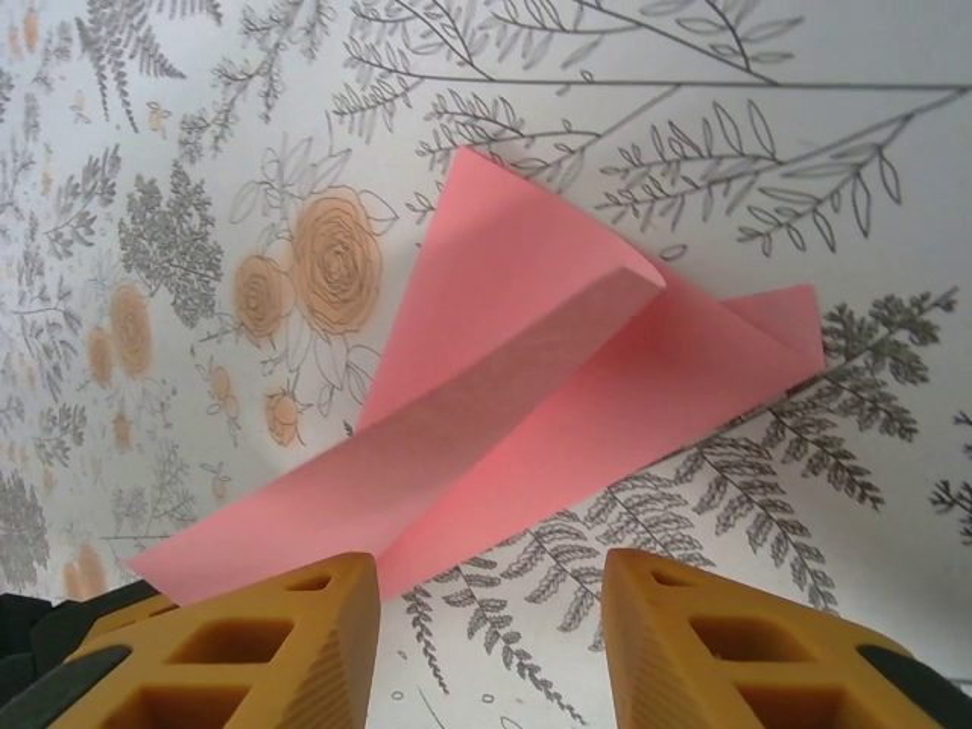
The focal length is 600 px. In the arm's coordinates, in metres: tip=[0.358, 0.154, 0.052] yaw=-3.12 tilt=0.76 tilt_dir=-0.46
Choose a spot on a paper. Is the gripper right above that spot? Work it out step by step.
Paper: at (571, 363)
Going straight down, the gripper lands at: (610, 511)
Error right in the image ~ -0.004 m
Error up in the image ~ 0.031 m
Image right, in the arm's axes = (cos(yaw), sin(yaw)) = (cos(-3.12), sin(-3.12)) = (-1.000, -0.022)
Image up, in the arm's axes = (-sin(yaw), cos(yaw)) = (0.022, -1.000)
Move = error right * image right + error up * image up = -0.004 * (-1.000, -0.022) + 0.031 * (0.022, -1.000) = (0.005, -0.031) m
New position = tip + move = (0.358, 0.154) + (0.005, -0.031) = (0.363, 0.123) m
Distance to move = sqrt(0.005**2 + (-0.031)**2) = 0.031 m
Lined up (within 0.02 m)? 0.031 >= 0.02, so no
